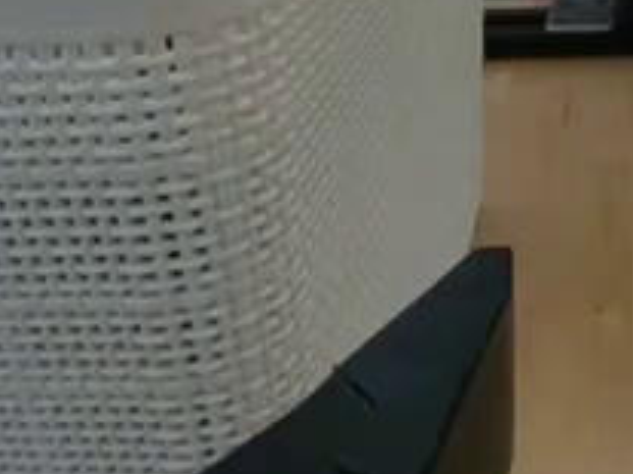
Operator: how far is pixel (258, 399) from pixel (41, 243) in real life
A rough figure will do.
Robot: They're about 2 in apart.
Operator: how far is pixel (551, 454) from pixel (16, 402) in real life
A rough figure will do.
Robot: They're about 8 in apart.
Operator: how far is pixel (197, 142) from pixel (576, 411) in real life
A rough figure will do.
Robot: They're about 9 in apart.
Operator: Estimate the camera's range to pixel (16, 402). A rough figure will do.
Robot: It's about 8 in away.
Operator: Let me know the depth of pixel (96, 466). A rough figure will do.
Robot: That's 9 in.
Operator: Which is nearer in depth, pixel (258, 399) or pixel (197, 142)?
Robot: Pixel (197, 142) is closer to the camera.
